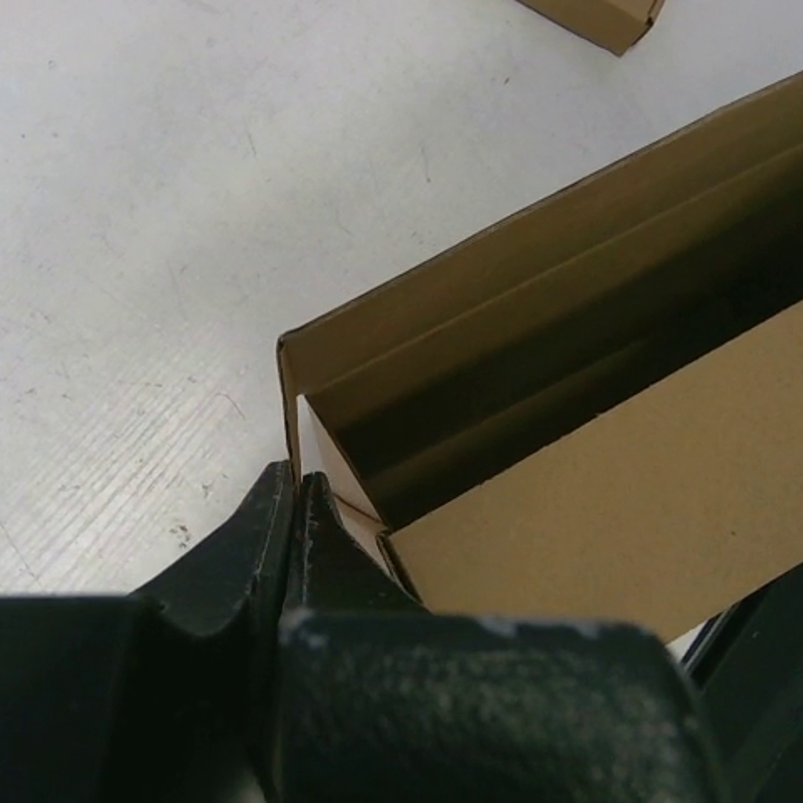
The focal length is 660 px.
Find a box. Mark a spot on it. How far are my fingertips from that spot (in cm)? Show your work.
Where the fingertips would meet: at (297, 484), depth ≈ 14.9 cm
Box: at (626, 434), depth ≈ 17.6 cm
Ahead = object depth - fingertip depth = 17.6 - 14.9 = 2.7 cm
Right of the fingertips ≈ 8.7 cm
Down from the fingertips ≈ -1.0 cm
Total distance = sqrt(ahead^2 + right^2 + down^2) = sqrt(2.7^2 + 8.7^2 + (-1.0)^2) = 9.2 cm
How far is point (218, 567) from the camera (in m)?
0.09
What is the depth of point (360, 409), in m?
0.24
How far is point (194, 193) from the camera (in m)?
0.35
